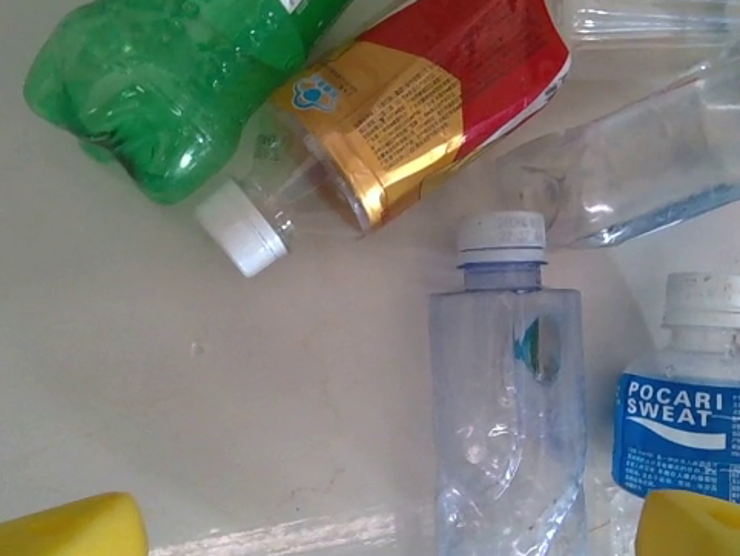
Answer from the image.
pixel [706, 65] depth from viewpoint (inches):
9.1
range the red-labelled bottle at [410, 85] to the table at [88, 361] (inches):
5.8
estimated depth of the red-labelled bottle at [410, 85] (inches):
7.3
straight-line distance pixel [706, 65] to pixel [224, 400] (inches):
8.9
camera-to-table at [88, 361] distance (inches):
8.5
